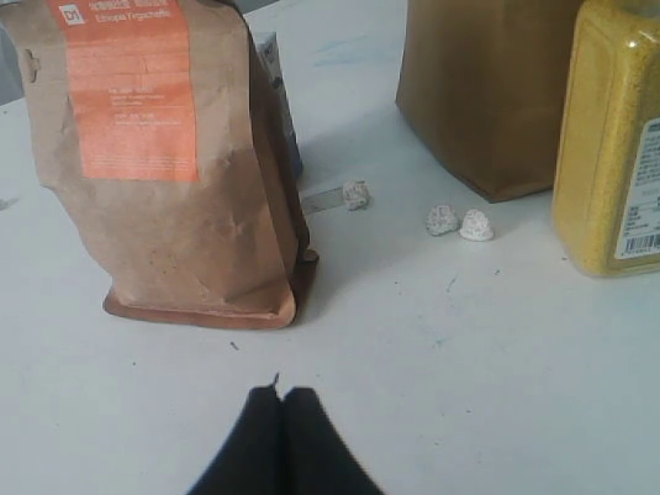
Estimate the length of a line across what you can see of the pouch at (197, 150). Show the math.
Real size ≈ 11.4 cm
Endpoints: (52, 189), (281, 128)
Apparent size = √((281 − 52)² + (189 − 128)²) = 237 px
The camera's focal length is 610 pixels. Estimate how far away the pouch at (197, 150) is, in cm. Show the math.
Depth = focal length × real size ÷ apparent size = 610 × 11.4 ÷ 237 = 29.3 cm
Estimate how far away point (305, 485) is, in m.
0.08
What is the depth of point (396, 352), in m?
0.30
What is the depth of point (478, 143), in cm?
35.4
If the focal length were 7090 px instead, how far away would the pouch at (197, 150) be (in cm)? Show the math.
Depth = focal length × real size ÷ apparent size = 7090 × 11.4 ÷ 237 = 341.0 cm
